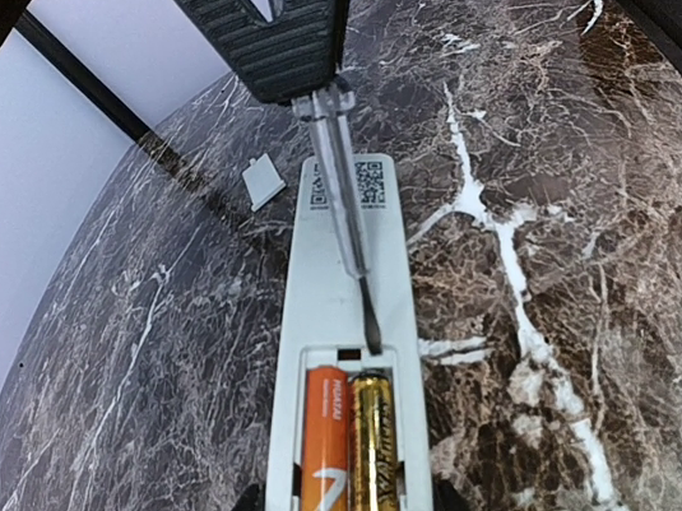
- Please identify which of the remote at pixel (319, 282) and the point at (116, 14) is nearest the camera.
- the remote at pixel (319, 282)
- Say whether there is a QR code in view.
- Yes, there is.
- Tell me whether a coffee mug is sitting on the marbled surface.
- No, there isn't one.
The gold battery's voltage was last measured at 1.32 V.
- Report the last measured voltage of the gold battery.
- 1.32 V
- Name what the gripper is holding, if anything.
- A screwdriver
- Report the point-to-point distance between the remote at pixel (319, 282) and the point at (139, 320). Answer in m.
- 0.215 m
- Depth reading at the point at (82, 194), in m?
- 0.650 m
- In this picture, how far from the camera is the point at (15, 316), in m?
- 0.505 m
